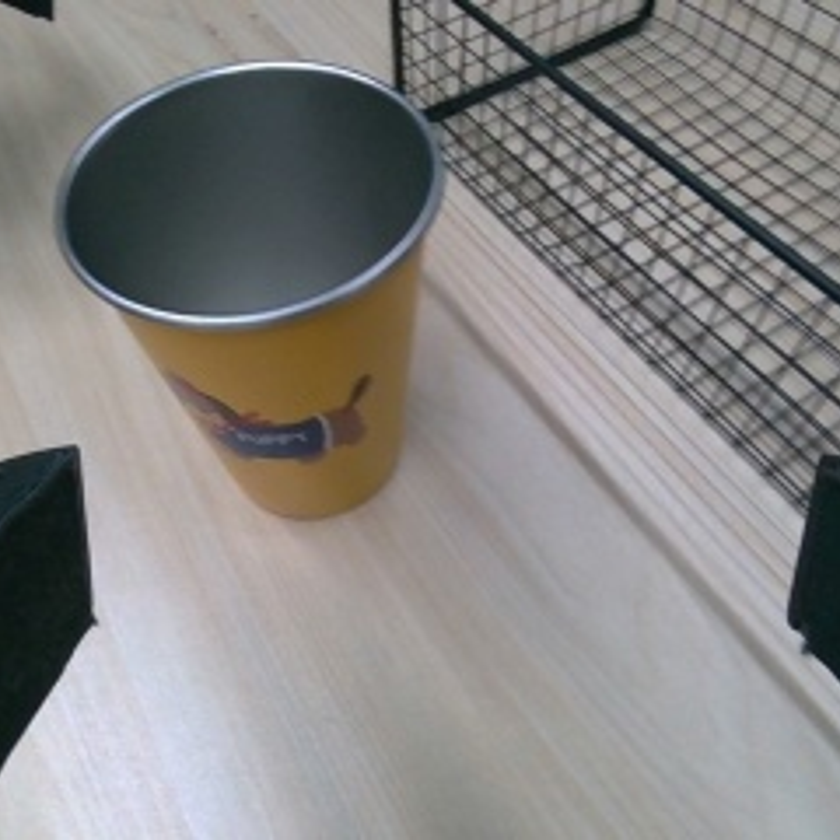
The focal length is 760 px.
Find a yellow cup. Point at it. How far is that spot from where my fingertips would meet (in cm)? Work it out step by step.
Where the fingertips would meet: pixel (423, 464), depth ≈ 11.2 cm
Yellow cup: pixel (246, 201), depth ≈ 21.4 cm
Forward = object depth - fingertip depth = 21.4 - 11.2 = 10.2 cm
Right of the fingertips ≈ -4.2 cm
Down from the fingertips ≈ -6.8 cm
Distance = sqrt(forward^2 + right^2 + down^2) = sqrt(10.2^2 + (-4.2)^2 + (-6.8)^2) = 13.0 cm
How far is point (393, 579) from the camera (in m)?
0.233
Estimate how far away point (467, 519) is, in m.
0.242
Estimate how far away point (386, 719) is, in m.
0.211
